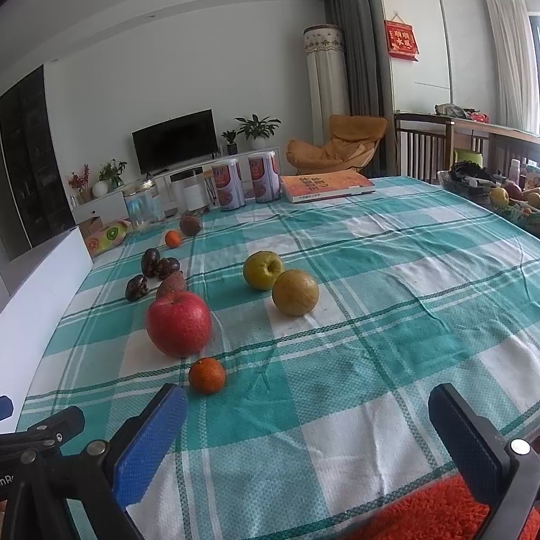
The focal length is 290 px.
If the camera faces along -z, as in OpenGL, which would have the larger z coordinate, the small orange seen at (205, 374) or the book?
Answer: The small orange
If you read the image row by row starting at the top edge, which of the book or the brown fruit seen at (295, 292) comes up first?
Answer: The book
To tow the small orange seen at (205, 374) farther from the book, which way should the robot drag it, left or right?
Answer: Left
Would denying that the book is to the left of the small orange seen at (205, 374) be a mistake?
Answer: No
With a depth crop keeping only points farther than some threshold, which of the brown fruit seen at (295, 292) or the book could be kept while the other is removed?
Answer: The book
